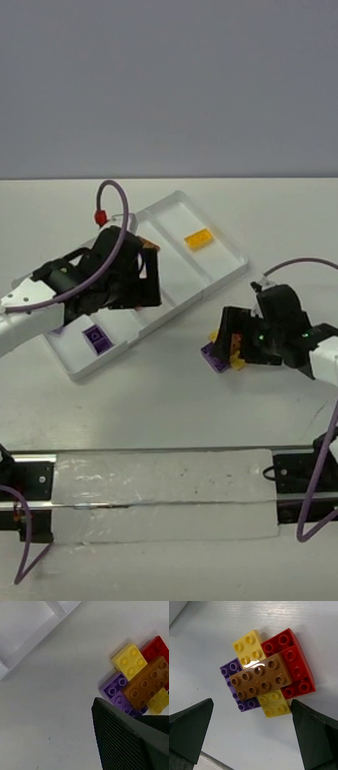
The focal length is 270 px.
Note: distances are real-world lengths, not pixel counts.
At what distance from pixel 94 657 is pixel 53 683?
0.057 meters

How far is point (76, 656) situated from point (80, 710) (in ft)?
0.214

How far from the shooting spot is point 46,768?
33.1 cm

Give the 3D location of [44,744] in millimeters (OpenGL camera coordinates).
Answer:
(-47, -70, -323)

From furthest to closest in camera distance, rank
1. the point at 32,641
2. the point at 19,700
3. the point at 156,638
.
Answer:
1. the point at 156,638
2. the point at 19,700
3. the point at 32,641

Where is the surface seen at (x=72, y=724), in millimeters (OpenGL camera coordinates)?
(-16, -46, -333)

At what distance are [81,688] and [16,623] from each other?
10.8cm

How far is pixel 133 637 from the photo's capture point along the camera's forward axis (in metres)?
0.342

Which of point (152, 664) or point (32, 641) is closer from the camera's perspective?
point (32, 641)

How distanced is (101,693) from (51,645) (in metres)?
0.088

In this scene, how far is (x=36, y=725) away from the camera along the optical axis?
1.027 feet

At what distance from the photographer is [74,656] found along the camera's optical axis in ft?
1.031

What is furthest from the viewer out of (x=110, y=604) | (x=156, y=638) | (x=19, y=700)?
(x=156, y=638)

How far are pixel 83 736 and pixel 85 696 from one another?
5.2cm

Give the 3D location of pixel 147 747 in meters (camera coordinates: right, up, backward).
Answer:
(0.018, -0.018, -0.088)

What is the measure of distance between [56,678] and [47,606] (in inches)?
3.20

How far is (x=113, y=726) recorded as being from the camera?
11.9 cm

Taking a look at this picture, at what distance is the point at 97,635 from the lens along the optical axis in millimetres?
321

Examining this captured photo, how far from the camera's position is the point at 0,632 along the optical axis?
10.55 inches

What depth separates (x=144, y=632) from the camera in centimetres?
34.7

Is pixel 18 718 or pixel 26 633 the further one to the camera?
pixel 18 718

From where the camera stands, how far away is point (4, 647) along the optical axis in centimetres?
27.3

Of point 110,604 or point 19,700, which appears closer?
point 19,700
